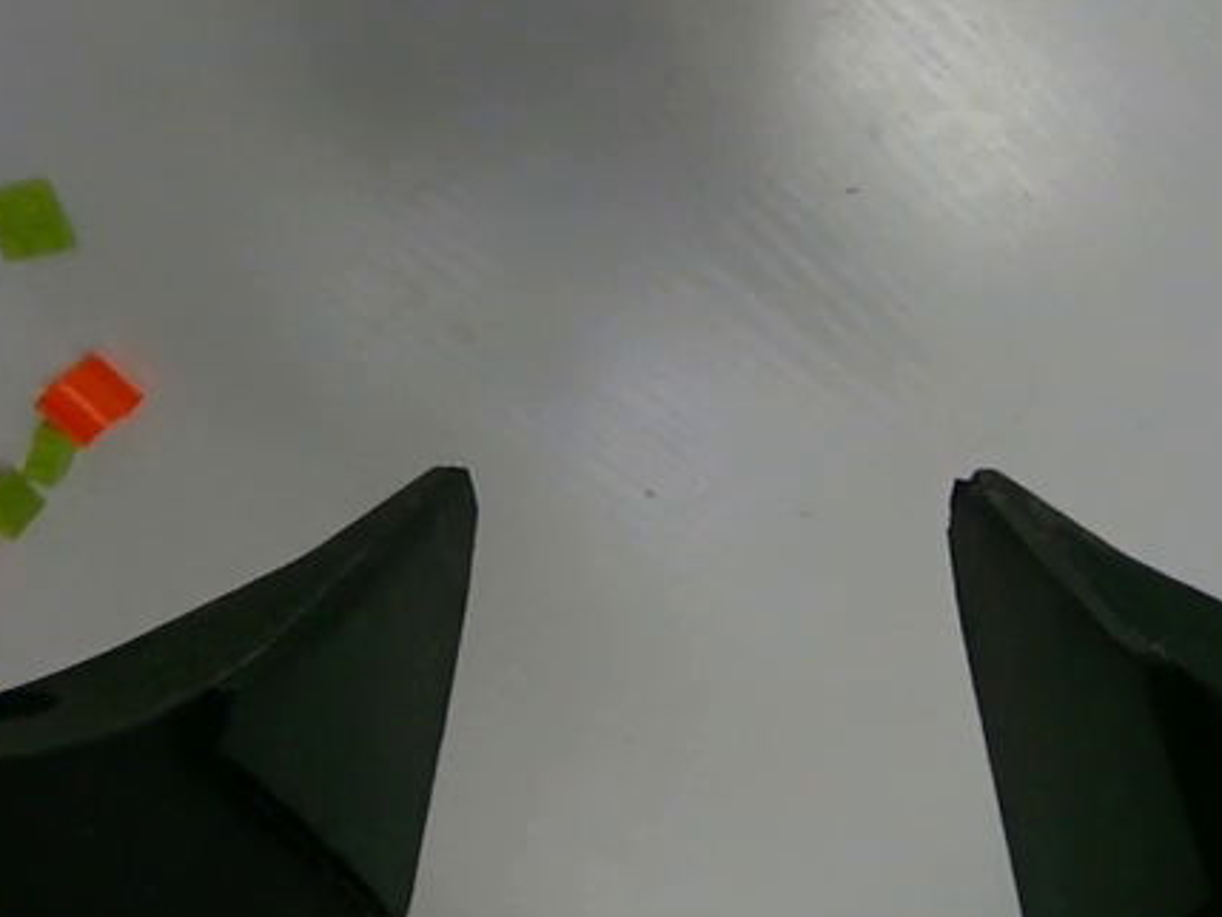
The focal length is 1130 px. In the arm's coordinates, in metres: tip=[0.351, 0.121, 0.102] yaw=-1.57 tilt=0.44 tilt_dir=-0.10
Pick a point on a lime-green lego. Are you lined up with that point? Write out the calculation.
Lime-green lego: at (29, 223)
Where the gripper would land: (688, 214)
Error right in the picture: about -0.148 m
Error up in the picture: about 0.002 m
Picture right, in the arm's axes = (cos(yaw), sin(yaw)) = (cos(-1.57), sin(-1.57)) = (0.001, -1.000)
Picture up, in the arm's axes = (-sin(yaw), cos(yaw)) = (1.000, 0.001)
Move = error right * picture right + error up * picture up = -0.148 * (0.001, -1.000) + 0.002 * (1.000, 0.001) = (0.002, 0.148) m
New position = tip + move = (0.351, 0.121) + (0.002, 0.148) = (0.353, 0.269) m
Length of the move = sqrt(0.002^2 + 0.148^2) = 0.148 m
Lined up (within 0.02 m)? 0.148 >= 0.02, so no
